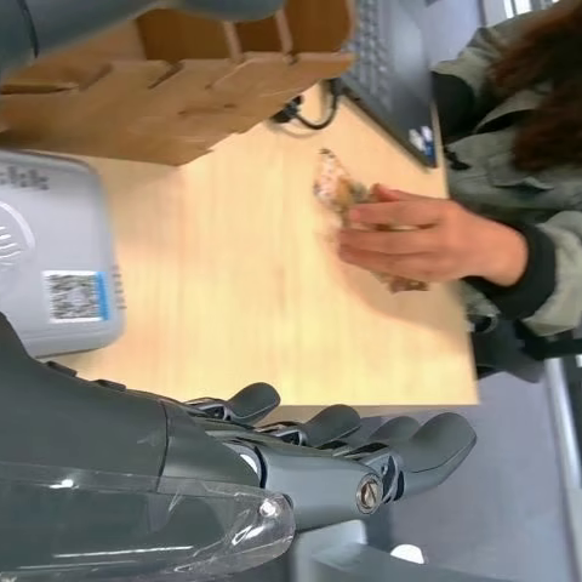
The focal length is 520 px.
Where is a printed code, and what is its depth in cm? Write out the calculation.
Pixel: (72, 285)
Edge pixels: (73, 272), (73, 321)
Size in the image = 321 - 272 = 49 px
Actual size ≈ 2.2 cm
Depth = focal length · actual size / size in the image = 520 · 2.2 / 49 = 23.3 cm
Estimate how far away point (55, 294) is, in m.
0.23
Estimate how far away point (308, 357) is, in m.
0.40
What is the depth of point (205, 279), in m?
0.33
